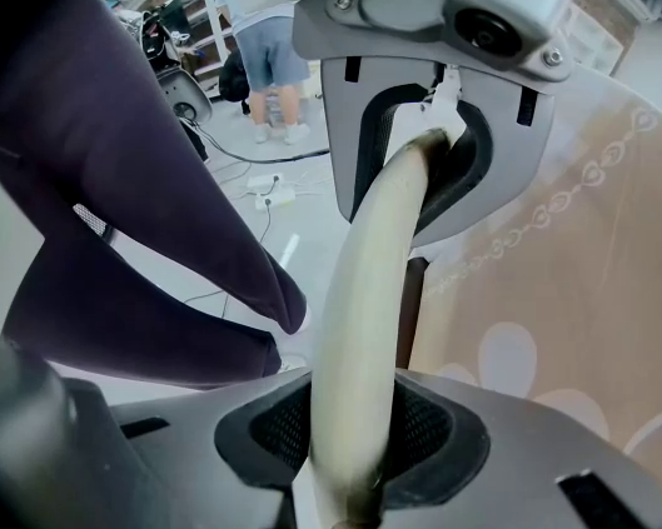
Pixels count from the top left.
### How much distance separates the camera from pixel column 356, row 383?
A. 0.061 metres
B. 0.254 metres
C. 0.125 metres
A.

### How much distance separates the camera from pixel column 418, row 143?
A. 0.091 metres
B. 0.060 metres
A.

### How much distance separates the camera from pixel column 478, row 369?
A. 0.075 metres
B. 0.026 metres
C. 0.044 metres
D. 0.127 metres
D.

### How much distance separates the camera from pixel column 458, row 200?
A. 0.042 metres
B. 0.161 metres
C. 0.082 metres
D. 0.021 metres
C.

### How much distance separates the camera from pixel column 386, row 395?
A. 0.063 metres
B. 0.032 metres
A.

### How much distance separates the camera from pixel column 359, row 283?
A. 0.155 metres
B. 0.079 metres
B.

